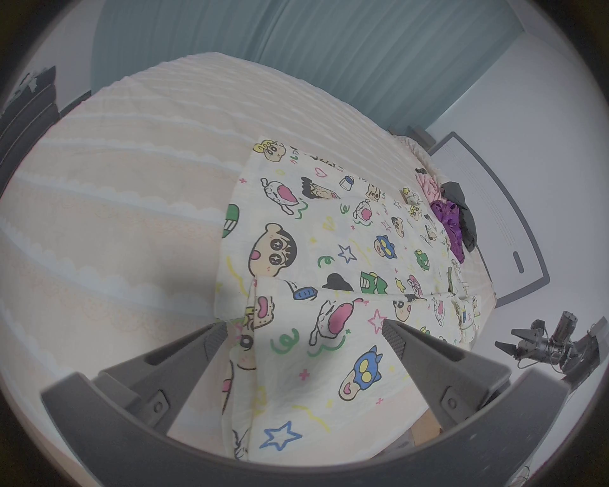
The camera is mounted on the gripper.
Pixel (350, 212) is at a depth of 9.2 inches.
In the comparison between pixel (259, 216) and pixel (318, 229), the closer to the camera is pixel (259, 216).
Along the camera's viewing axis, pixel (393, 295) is 6.9 inches out.
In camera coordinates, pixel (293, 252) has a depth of 5.9 inches.
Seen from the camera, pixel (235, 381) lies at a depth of 3.1 inches.
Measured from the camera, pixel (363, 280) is 7.0 inches away.
